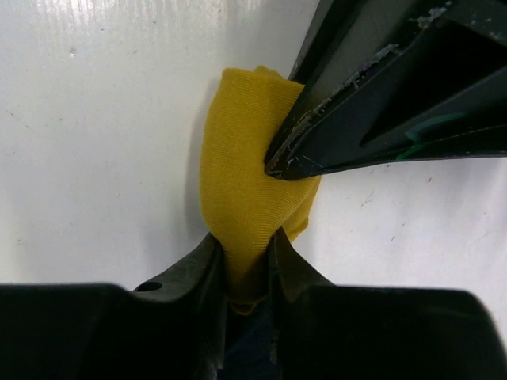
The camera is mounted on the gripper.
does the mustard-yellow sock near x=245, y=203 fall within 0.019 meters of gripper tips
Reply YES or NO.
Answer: NO.
